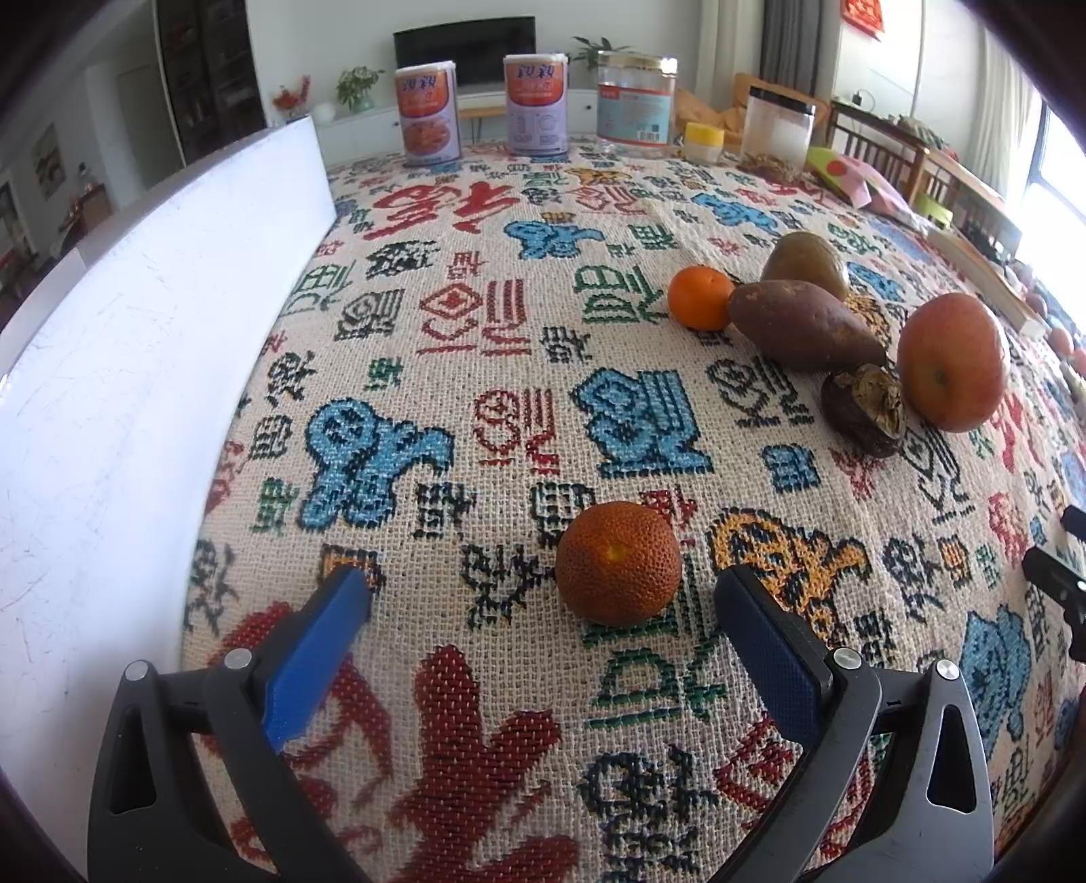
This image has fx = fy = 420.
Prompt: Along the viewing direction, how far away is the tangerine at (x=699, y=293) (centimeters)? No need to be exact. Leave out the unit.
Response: 16

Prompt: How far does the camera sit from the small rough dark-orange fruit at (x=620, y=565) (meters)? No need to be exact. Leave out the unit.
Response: 0.09

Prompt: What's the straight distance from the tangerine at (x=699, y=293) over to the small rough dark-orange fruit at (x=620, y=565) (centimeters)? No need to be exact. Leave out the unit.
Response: 13

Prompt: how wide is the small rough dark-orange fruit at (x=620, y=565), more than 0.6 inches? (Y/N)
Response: Y

